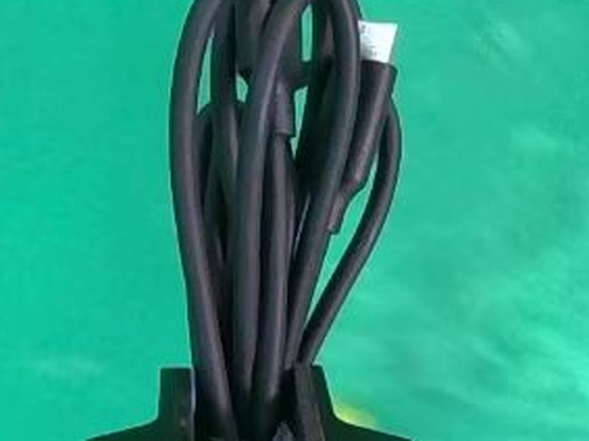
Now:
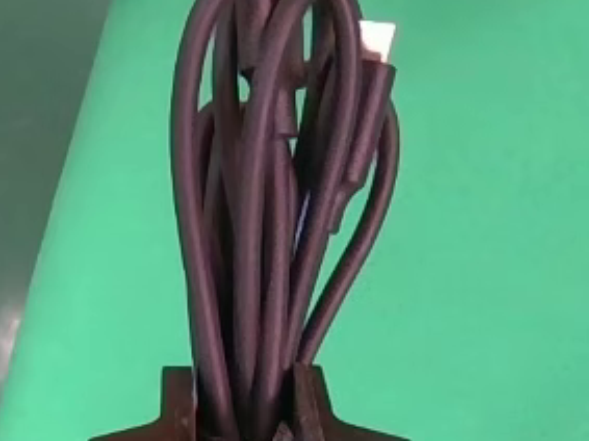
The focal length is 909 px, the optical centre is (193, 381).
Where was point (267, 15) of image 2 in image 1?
moved
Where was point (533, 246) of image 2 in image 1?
out of view
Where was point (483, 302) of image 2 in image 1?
out of view
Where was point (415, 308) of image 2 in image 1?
out of view
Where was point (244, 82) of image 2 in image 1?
moved
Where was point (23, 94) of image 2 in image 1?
out of view
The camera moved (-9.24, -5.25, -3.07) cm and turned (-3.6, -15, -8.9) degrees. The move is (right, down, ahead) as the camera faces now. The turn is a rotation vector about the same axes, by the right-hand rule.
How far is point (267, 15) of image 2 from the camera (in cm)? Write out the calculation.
Same point in image 1: it moved, so can't triangulate
Estimated depth ~ 15.0 cm
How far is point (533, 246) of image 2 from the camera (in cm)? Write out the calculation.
Same point in image 1: out of view, so can't triangulate
Estimated depth ~ 31.1 cm
